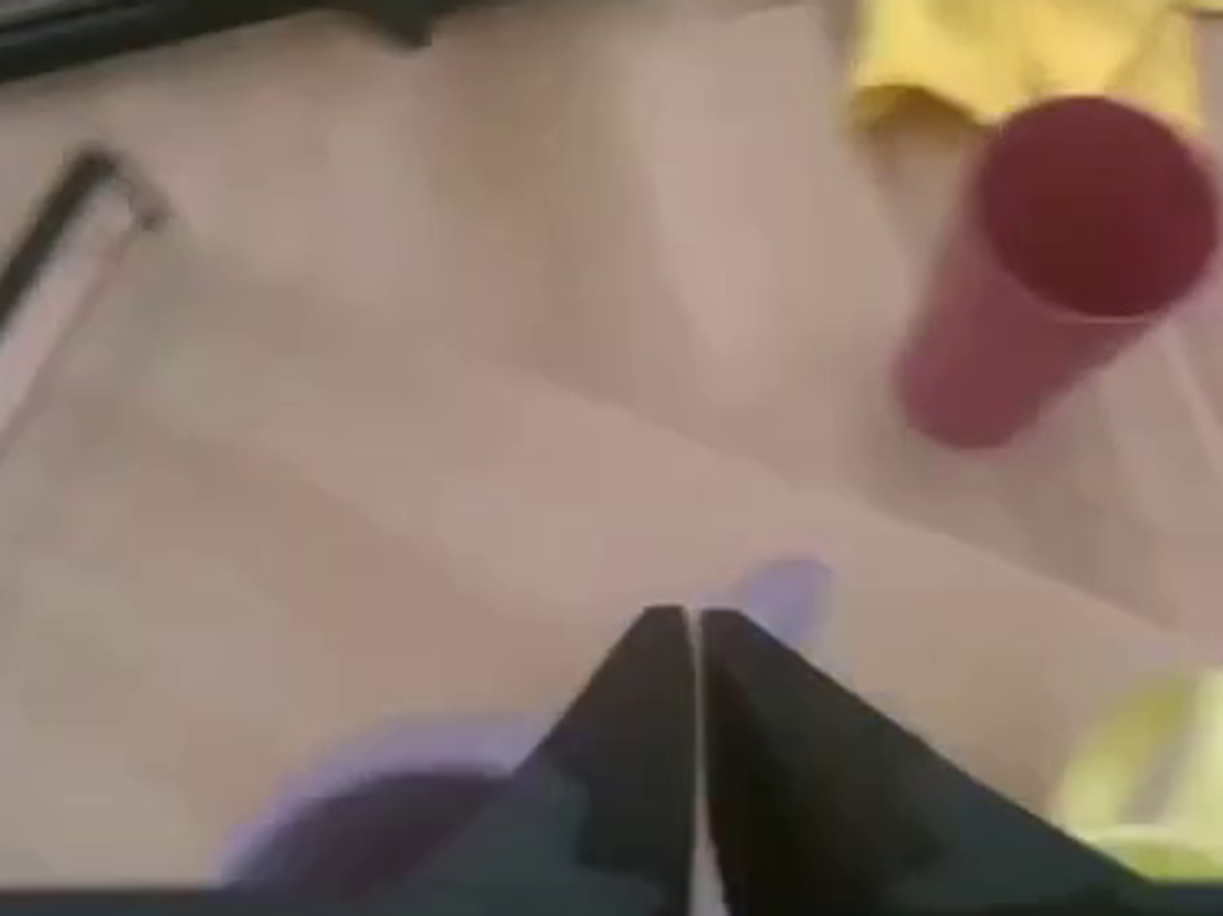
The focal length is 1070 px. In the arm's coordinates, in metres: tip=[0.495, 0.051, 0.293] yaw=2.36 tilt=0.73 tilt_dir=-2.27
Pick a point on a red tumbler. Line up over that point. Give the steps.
Red tumbler: at (1076, 252)
Going straight down, the gripper lands at: (683, 837)
Error right in the picture ≈ 0.141 m
Error up in the picture ≈ 0.188 m
Picture right, in the arm's axes = (cos(yaw), sin(yaw)) = (cos(2.36), sin(2.36)) = (-0.710, 0.704)
Picture up, in the arm's axes = (-sin(yaw), cos(yaw)) = (-0.704, -0.710)
Move = error right × picture right + error up × picture up = 0.141 × (-0.710, 0.704) + 0.188 × (-0.704, -0.710) = (-0.232, -0.034) m
Target = tip + move = (0.495, 0.051) + (-0.232, -0.034) = (0.263, 0.017) m
Distance to move = √((-0.232)² + (-0.034)²) = 0.234 m
Lined up before the move (within 0.02 m)? 0.234 ≥ 0.02, so no
